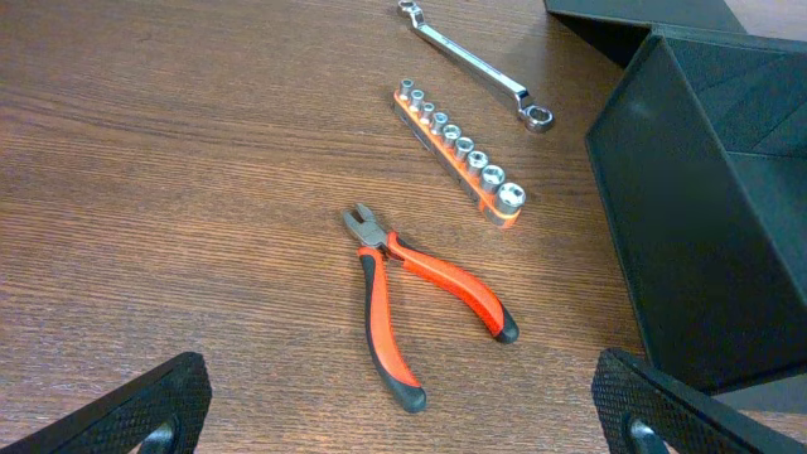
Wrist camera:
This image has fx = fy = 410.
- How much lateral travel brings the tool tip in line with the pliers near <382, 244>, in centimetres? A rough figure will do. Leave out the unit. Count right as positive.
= -1
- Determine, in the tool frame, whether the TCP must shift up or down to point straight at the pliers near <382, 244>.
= down
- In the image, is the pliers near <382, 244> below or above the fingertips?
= above
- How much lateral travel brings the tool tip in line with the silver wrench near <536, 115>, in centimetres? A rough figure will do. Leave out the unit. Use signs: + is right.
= 9
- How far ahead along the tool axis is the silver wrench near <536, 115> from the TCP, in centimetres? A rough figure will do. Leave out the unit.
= 23
